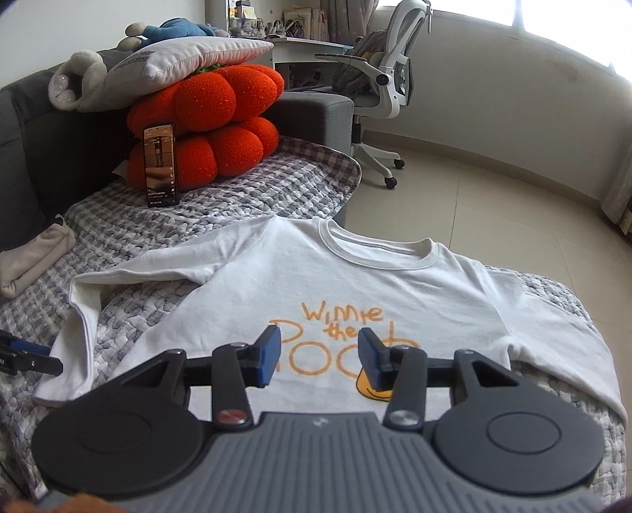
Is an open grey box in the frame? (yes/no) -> no
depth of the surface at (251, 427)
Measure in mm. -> 54
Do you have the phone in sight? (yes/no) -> yes
